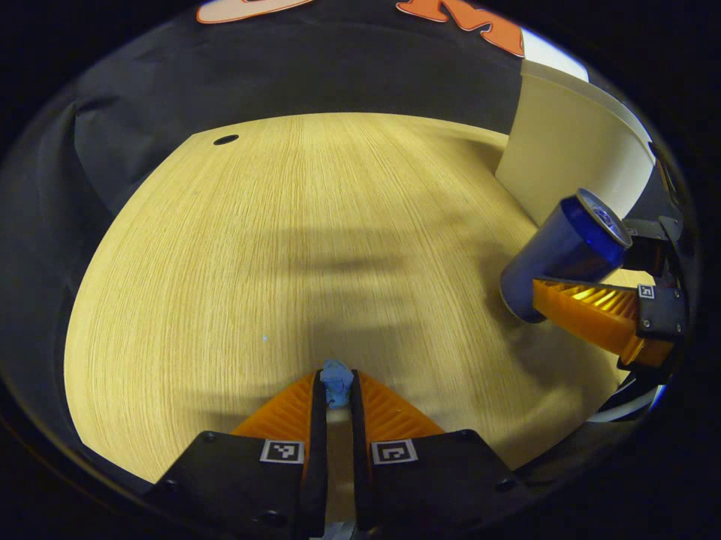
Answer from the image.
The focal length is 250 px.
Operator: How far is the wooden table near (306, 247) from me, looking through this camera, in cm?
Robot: The wooden table near (306, 247) sits about 18.6 cm away.
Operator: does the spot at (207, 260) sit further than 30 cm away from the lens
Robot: no
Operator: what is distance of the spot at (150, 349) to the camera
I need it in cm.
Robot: The camera is 11.9 cm from the spot at (150, 349).
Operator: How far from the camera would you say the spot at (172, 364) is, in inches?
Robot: About 4.6 in from the camera.
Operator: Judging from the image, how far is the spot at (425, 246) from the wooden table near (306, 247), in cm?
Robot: approx 10.0 cm
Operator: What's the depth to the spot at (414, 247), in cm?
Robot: The spot at (414, 247) sits about 19.7 cm away.
